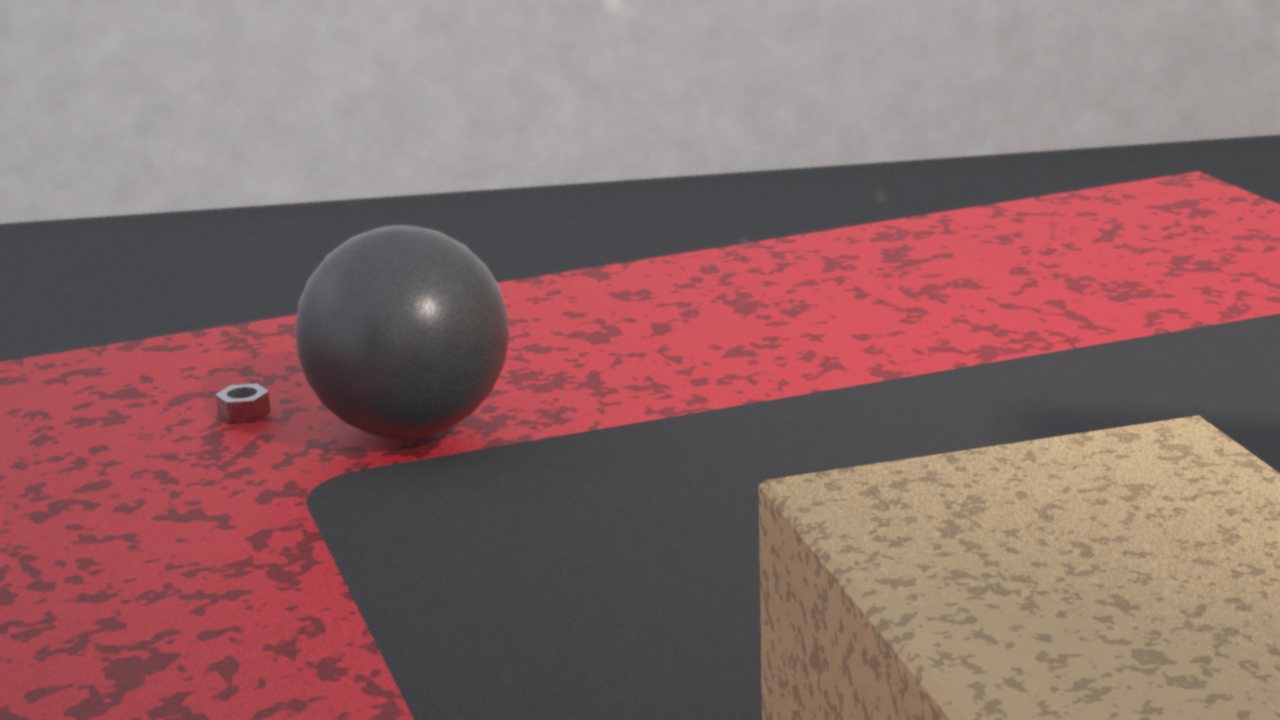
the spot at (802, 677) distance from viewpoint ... 22.6 cm.
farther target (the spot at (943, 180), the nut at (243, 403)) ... The spot at (943, 180).
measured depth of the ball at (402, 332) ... 40.6 cm.
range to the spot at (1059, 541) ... 21.5 cm.
